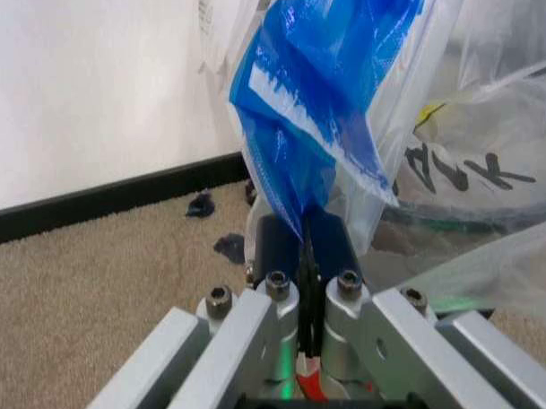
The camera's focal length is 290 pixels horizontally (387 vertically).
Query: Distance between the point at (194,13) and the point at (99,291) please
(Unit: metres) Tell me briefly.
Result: My estimate is 0.360 metres.
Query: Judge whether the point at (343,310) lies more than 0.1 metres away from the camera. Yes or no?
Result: no
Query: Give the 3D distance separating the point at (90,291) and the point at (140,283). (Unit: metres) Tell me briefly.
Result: Around 0.078 metres, point to point.
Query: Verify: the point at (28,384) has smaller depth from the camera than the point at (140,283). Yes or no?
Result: yes
